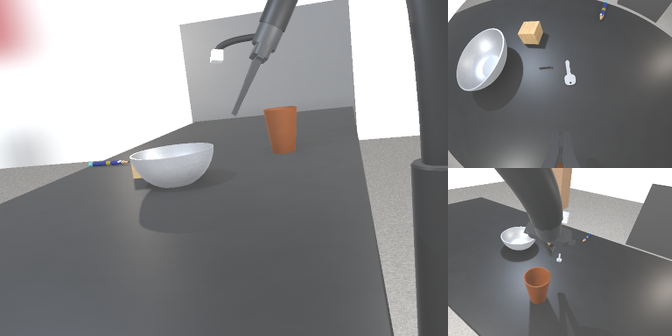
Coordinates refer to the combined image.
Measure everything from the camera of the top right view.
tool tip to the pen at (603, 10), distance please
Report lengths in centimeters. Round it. 32 cm
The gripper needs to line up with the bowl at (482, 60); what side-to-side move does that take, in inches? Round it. Left by 8 in
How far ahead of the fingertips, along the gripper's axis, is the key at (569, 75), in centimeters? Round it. 12 cm
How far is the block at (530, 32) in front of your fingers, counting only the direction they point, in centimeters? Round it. 14 cm
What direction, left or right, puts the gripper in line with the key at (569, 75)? Right
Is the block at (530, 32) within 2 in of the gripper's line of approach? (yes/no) No
